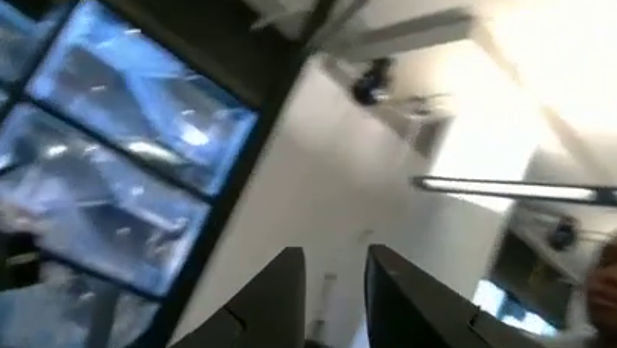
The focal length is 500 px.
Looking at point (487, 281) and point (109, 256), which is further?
point (487, 281)

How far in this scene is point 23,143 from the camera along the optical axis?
1988 millimetres

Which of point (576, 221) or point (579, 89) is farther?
point (576, 221)

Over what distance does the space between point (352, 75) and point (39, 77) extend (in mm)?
1390

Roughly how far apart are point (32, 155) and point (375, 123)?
5.541ft

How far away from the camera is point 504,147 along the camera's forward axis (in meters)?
2.775

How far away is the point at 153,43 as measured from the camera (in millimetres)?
2135

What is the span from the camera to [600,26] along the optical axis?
1694mm

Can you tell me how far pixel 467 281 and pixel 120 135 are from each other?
2091mm

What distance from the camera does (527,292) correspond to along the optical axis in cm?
331.3

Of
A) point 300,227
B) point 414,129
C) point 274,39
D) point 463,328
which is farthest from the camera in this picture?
point 414,129

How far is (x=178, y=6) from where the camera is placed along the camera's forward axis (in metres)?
2.116

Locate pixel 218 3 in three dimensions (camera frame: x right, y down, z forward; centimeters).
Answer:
(-40.1, -75.1, 219.3)

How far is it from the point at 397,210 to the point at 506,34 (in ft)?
4.029

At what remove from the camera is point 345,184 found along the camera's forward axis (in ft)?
8.807

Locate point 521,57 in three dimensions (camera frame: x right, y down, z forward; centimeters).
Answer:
(84.7, -46.3, 200.6)

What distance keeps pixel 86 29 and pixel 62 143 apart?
1.590 ft

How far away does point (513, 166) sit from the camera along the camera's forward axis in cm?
277.5

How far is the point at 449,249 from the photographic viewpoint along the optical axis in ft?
9.614

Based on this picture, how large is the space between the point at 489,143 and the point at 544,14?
1.109m

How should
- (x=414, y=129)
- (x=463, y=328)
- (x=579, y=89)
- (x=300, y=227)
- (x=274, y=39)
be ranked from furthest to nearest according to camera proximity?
(x=414, y=129) → (x=300, y=227) → (x=274, y=39) → (x=579, y=89) → (x=463, y=328)

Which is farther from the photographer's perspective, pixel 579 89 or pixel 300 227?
pixel 300 227

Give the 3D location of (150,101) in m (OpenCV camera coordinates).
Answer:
(-0.704, -0.320, 2.194)
